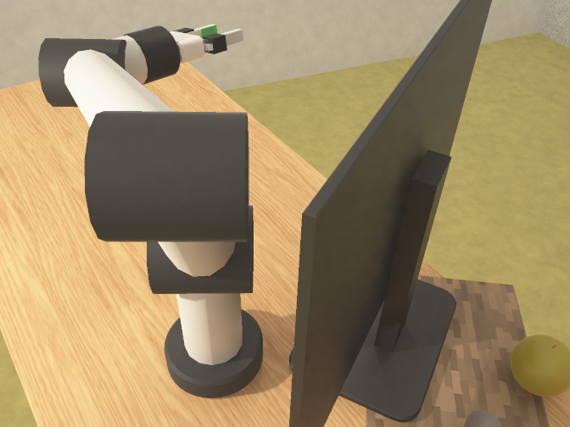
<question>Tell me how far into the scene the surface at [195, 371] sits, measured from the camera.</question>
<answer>64 centimetres</answer>
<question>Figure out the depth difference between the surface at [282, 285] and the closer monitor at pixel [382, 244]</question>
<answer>29 centimetres</answer>
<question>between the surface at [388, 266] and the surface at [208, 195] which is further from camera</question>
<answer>the surface at [388, 266]</answer>
